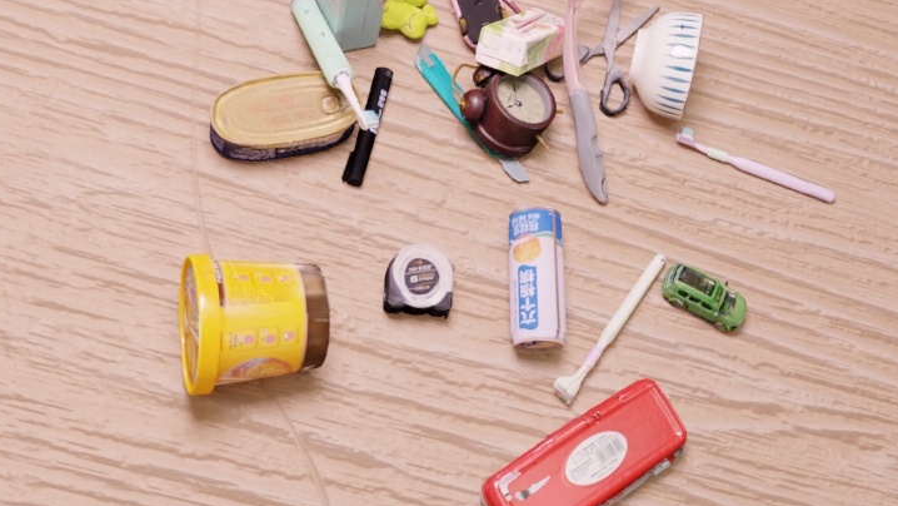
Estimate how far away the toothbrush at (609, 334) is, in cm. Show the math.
Opposite edges: (657, 253), (559, 398)
True size parallel to the image plane: about 17.3 cm
Apparent size = sqrt((657 - 559)^2 + (398 - 253)^2) = 175 px
Focal length: about 1150 px
Depth = focal length * true size / apparent size = 1150 * 17.3 / 175 = 113.7 cm
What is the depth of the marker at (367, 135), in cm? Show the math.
Opposite edges: (386, 67), (350, 185)
True size parallel to the image plane: about 12.5 cm
Apparent size = sqrt((386 - 350)^2 + (185 - 67)^2) = 123 px
Depth = focal length * true size / apparent size = 1150 * 12.5 / 123 = 116.9 cm
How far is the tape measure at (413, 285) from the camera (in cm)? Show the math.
Opposite edges: (418, 244), (418, 314)
True size parallel to the image plane: about 6.7 cm
Apparent size = 314 - 244 = 70 px
Depth = focal length * true size / apparent size = 1150 * 6.7 / 70 = 110.1 cm
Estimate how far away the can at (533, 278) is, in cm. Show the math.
Opposite edges: (536, 208), (538, 350)
True size parallel to the image plane: about 13.8 cm
Apparent size = sqrt((538 - 536)^2 + (350 - 208)^2) = 142 px
Depth = focal length * true size / apparent size = 1150 * 13.8 / 142 = 111.8 cm
